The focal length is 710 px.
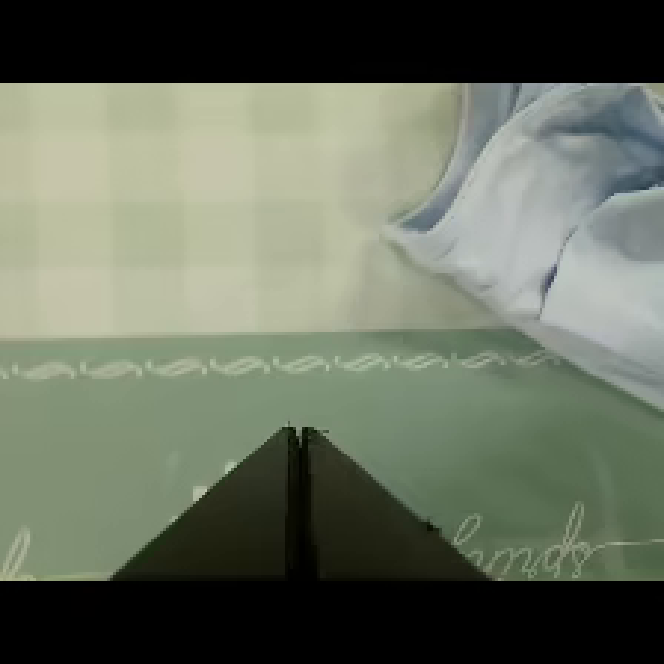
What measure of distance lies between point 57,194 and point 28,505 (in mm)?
169

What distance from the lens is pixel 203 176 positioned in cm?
40.4

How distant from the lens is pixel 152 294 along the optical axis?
0.396 m

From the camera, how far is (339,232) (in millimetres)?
413

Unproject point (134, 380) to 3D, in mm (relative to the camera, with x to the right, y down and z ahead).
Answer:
(-96, 20, 392)

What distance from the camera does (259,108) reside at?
1.346ft

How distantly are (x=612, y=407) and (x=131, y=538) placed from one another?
0.952ft

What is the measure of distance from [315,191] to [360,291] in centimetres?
6.4

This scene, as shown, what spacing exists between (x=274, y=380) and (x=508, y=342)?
0.464ft

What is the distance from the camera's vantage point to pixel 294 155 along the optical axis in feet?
1.352

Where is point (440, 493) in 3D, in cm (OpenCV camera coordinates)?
(7.5, 8.7, 41.1)

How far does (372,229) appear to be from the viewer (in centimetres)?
41.6

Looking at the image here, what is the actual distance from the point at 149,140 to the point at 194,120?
28 millimetres

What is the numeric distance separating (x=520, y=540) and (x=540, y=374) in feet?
0.323

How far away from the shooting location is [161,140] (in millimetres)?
402

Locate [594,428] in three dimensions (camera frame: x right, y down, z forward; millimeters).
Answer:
(171, 51, 428)

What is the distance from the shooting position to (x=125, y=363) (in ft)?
1.286

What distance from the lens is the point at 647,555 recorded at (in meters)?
0.427
